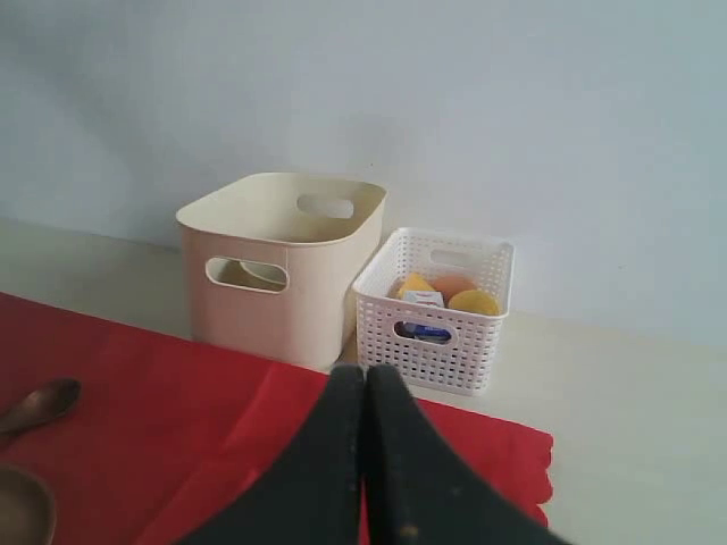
[request] Between the spot at pixel 576,483 and the spot at pixel 563,317, which is at greater depth?
A: the spot at pixel 576,483
B: the spot at pixel 563,317
[reply] B: the spot at pixel 563,317
[request] Estimate the distance from the camera to the spot at pixel 220,135.
A: 75.0 centimetres
B: 135.9 centimetres
[reply] A: 75.0 centimetres
[request] Guess how far the spot at pixel 34,158 is from the lens.
A: 53.7 centimetres
B: 86.6 centimetres
C: 33.4 centimetres
D: 20.7 centimetres
[reply] B: 86.6 centimetres
[request] Which of the two, the spot at pixel 479,461 or the spot at pixel 378,274, is further from the camera?
A: the spot at pixel 479,461
B: the spot at pixel 378,274
[reply] B: the spot at pixel 378,274
